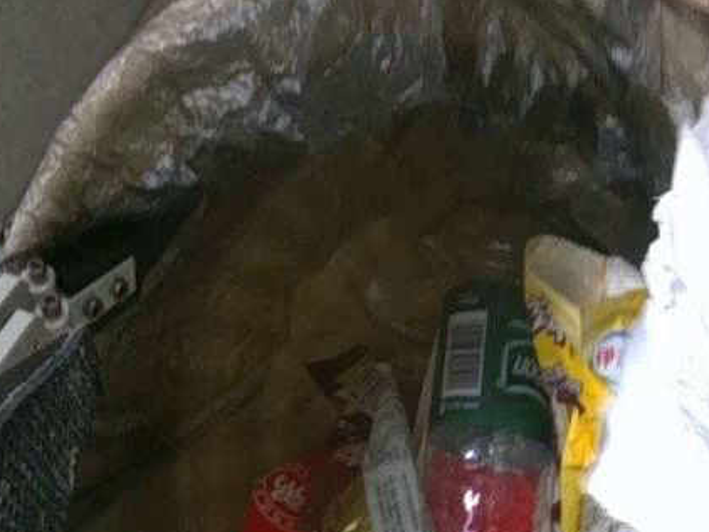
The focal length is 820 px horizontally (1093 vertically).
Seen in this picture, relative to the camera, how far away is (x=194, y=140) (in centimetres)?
25.8

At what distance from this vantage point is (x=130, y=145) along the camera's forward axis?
25.5 cm

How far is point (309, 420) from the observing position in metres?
0.405

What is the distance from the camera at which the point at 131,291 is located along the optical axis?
0.273 meters

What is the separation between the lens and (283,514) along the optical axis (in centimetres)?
38.5

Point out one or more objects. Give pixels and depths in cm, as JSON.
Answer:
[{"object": "trash bin", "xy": [367, 27], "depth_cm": 24.1}]

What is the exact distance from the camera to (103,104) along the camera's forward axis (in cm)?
25.0

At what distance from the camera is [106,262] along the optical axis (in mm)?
262

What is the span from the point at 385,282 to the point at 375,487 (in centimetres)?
7.9

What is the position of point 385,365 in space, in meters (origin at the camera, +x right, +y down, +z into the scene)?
(0.016, 0.038, 0.415)

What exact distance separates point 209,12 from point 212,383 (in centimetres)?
15.2

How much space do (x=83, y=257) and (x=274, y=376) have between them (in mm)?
148

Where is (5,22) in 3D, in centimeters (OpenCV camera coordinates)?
(-27.3, -14.2, 65.1)

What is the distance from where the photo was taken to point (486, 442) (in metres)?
0.383
